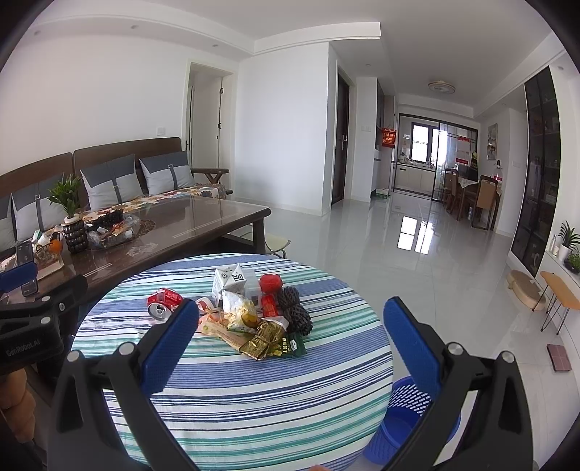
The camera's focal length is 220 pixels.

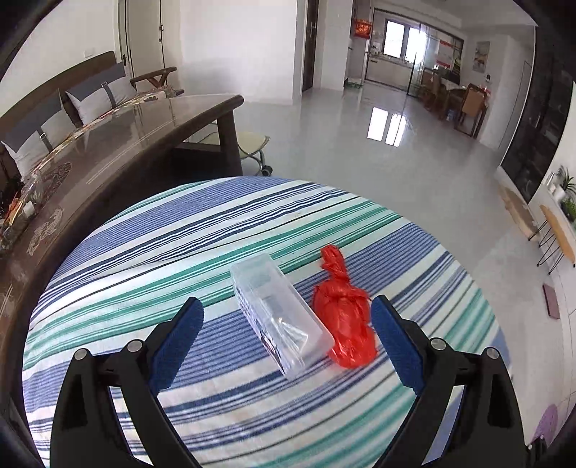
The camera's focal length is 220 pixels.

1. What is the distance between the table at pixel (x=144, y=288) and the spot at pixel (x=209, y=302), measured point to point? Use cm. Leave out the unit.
8.1
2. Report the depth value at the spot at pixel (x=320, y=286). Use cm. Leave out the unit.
18.8
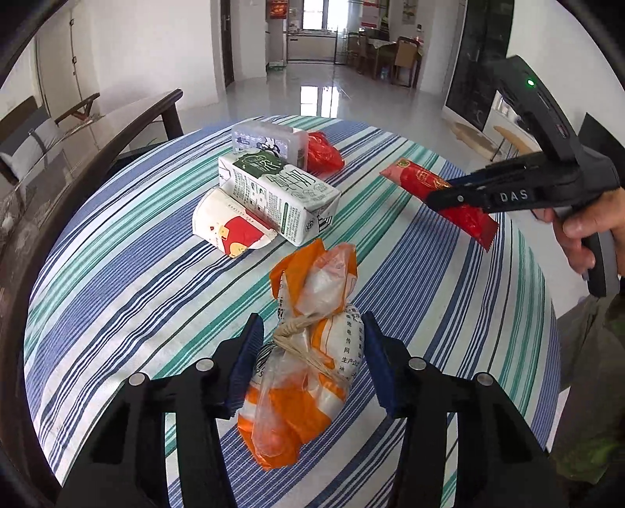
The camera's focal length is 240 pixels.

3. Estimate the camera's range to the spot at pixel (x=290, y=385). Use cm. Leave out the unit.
8.2
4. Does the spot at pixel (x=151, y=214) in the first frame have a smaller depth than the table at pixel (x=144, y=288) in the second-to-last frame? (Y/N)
N
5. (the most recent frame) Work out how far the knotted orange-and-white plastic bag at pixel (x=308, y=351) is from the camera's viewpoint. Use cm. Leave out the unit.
9.1
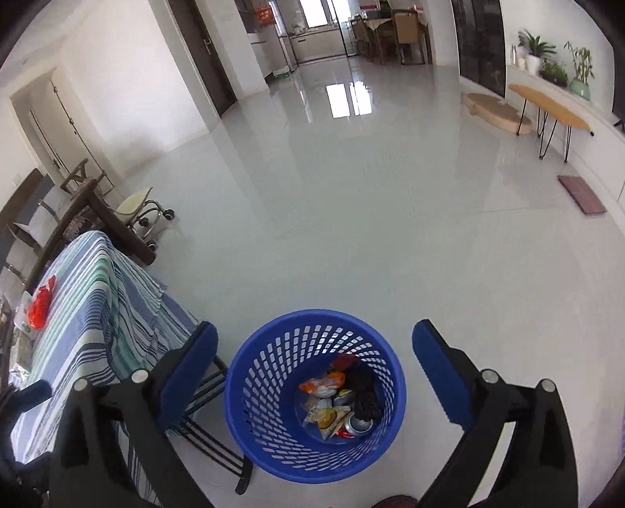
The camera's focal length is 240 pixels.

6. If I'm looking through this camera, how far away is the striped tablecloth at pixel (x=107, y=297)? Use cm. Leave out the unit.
21.7
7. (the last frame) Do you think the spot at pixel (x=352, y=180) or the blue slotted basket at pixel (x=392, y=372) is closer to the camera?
blue slotted basket at pixel (x=392, y=372)
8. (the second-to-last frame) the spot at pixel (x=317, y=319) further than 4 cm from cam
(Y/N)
Y
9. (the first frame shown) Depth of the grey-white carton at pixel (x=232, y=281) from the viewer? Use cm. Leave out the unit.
38.5
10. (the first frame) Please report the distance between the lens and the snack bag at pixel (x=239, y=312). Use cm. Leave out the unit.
36.2
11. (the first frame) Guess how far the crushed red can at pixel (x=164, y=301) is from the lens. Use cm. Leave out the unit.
39.3
